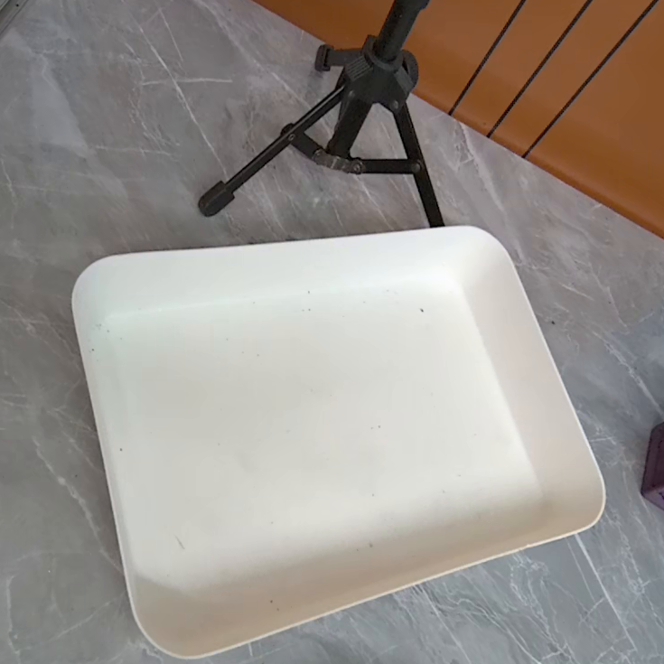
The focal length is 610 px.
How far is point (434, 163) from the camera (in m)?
0.46
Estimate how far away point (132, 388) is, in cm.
33.0
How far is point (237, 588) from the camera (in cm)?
31.1
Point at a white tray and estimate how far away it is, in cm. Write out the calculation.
Position in the image: (340, 434)
Endpoints: (106, 473), (539, 329)
Span in the image = √((539 − 106)² + (473 − 329)²) = 456 px
Physical span ≈ 27.4 cm
Depth = focal length × physical span ÷ span in the image = 610 × 27.4 ÷ 456 = 36.7 cm
